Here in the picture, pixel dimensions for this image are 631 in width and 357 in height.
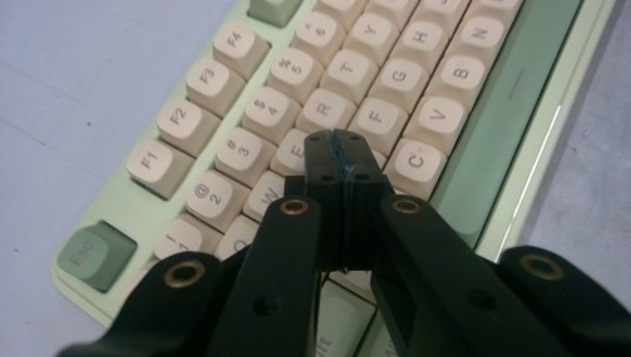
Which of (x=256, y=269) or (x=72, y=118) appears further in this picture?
(x=72, y=118)

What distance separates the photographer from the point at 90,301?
0.112m

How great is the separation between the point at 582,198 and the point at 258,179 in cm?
12.2

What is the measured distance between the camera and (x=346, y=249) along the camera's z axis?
0.285ft

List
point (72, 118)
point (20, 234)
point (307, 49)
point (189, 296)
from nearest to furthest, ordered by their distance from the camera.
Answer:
point (189, 296), point (307, 49), point (20, 234), point (72, 118)

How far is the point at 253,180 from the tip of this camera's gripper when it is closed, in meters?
0.028

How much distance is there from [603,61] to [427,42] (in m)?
0.082

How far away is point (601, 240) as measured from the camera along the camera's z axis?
116 millimetres

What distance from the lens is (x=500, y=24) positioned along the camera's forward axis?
0.386 ft

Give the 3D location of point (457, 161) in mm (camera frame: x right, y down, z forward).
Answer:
(47, -6, 107)

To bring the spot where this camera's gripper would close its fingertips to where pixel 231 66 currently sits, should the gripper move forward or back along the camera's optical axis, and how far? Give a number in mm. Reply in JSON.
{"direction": "forward", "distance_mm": 20}

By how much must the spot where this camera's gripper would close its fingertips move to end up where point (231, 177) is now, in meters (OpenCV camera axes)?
(-0.035, 0.004, 0.010)

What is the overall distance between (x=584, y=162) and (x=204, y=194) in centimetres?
14.4

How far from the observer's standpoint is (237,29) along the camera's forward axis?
0.128m

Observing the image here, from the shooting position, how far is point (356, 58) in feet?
0.401

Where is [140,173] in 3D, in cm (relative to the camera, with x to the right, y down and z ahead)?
(-6.2, -0.2, 11.5)

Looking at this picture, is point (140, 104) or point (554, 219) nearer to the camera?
point (554, 219)

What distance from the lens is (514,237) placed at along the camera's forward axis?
0.340 ft

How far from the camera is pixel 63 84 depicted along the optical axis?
192 mm

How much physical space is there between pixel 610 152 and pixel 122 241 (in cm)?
18.6

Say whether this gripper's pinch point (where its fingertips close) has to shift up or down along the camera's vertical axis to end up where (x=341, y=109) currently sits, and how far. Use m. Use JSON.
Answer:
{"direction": "up", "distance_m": 0.021}

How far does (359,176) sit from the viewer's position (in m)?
0.084

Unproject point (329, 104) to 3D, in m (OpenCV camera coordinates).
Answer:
(0.005, -0.027, 0.118)

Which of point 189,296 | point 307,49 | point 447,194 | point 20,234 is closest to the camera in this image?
point 189,296

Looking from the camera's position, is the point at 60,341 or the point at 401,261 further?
the point at 60,341

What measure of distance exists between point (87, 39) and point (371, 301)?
228mm

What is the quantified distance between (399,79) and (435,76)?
0.045 ft
